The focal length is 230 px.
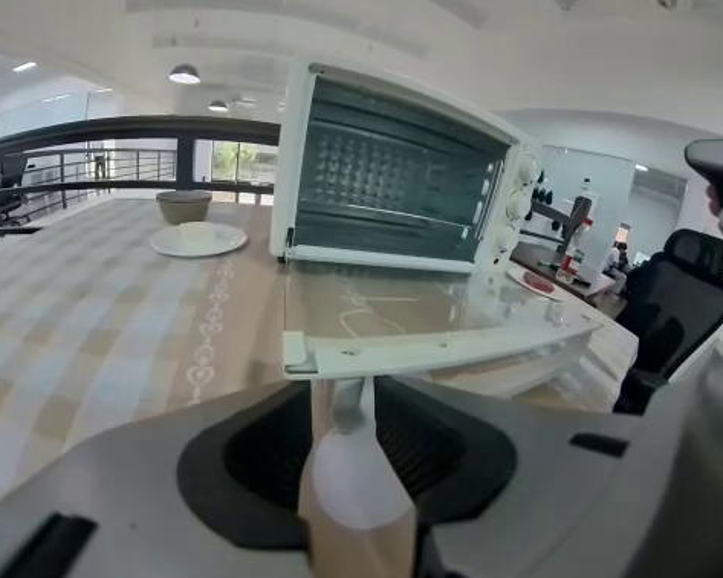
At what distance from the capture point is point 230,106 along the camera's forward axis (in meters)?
4.30

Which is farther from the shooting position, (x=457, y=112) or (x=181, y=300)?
(x=457, y=112)

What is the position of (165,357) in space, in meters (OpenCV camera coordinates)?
(-0.139, 0.054, 0.132)

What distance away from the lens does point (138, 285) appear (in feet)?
0.60

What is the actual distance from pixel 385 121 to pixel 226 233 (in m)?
0.31

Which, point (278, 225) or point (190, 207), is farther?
point (190, 207)

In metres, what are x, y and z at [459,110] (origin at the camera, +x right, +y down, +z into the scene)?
(0.134, -0.227, 0.240)

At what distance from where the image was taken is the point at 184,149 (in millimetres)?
546

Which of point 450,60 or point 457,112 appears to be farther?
point 450,60

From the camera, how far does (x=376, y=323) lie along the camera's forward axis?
0.23 meters

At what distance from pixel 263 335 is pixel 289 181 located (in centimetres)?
17.1

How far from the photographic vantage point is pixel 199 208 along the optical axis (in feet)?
1.15

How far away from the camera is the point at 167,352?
13.6cm

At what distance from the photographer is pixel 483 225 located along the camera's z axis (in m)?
0.37

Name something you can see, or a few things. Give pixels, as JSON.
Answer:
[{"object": "door", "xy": [442, 315]}]

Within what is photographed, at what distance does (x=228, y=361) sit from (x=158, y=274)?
0.554 feet

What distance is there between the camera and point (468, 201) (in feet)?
1.25

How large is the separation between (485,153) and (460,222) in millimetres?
131
